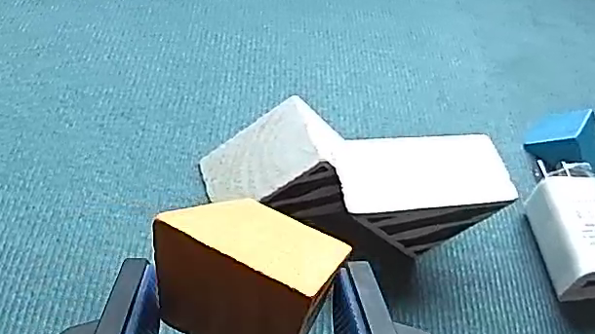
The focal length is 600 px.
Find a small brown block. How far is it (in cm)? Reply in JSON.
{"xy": [243, 275], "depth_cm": 9.8}
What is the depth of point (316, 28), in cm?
28.5
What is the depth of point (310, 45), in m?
0.274
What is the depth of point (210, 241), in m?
0.099
